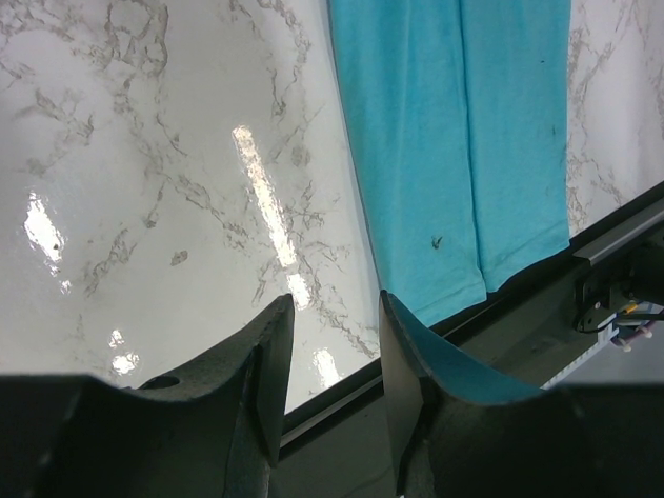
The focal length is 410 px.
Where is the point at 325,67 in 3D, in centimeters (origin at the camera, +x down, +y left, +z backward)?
(-10.9, 0.4, -24.7)

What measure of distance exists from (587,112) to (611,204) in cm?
11.3

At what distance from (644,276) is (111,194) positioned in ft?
1.655

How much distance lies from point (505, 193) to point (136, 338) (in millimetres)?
291

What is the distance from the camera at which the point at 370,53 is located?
0.813 feet

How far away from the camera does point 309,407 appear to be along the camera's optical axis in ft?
1.007

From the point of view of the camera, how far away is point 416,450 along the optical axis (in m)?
0.078

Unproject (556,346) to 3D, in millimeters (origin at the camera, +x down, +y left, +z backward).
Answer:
(104, -238, -431)

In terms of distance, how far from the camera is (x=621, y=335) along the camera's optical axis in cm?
49.4

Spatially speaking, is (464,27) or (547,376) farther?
(547,376)

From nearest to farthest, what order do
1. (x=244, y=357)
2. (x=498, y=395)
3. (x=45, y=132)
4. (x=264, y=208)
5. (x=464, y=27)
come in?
(x=498, y=395)
(x=244, y=357)
(x=45, y=132)
(x=264, y=208)
(x=464, y=27)

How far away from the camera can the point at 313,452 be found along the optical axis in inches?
12.38

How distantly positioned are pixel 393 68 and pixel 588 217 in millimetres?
280

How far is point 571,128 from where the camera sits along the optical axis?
0.364m

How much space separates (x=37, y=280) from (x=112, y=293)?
1.34 inches

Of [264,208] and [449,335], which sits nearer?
[264,208]

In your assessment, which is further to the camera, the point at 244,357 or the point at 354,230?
the point at 354,230

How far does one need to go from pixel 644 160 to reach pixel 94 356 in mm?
530

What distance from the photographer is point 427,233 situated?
0.309 metres

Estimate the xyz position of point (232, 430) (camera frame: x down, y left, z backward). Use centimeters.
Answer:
(2.9, 1.6, -6.6)

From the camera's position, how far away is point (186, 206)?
230 mm

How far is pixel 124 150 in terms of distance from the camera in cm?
20.9

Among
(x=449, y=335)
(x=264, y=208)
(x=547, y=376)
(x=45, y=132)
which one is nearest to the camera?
(x=45, y=132)
